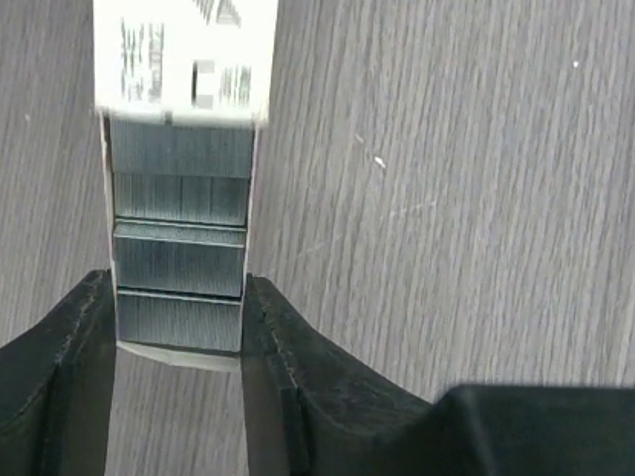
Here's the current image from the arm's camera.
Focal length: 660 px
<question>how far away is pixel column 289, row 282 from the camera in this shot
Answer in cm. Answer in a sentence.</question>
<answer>Relative to the camera, pixel column 289, row 282 sits at a depth of 23.9 cm.</answer>
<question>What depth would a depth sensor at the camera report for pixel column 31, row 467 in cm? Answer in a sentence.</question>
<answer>The distance between the lens and pixel column 31, row 467 is 5.8 cm.</answer>
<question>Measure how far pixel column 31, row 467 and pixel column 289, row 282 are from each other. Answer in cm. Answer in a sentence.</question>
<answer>Pixel column 31, row 467 and pixel column 289, row 282 sit about 18.2 cm from each other.</answer>
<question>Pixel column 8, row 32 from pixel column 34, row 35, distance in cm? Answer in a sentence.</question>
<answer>In the real scene, pixel column 8, row 32 and pixel column 34, row 35 are separated by 1.1 cm, point to point.</answer>
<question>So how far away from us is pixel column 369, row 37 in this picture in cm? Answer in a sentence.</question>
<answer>Relative to the camera, pixel column 369, row 37 sits at a depth of 24.1 cm.</answer>
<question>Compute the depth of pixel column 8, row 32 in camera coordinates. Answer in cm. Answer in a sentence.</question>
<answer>Seen from the camera, pixel column 8, row 32 lies at a depth of 23.9 cm.</answer>
